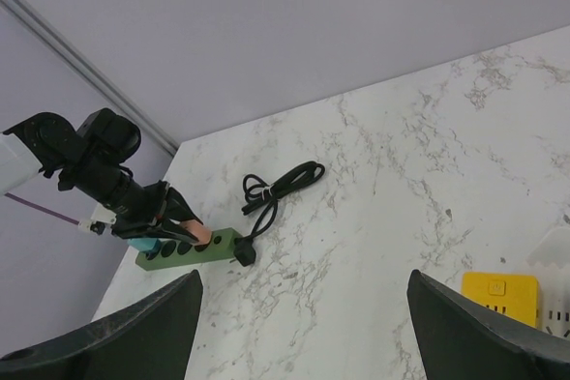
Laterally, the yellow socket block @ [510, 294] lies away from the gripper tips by 6.7 in right.
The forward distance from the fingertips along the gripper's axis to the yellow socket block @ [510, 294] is 3.1 in.
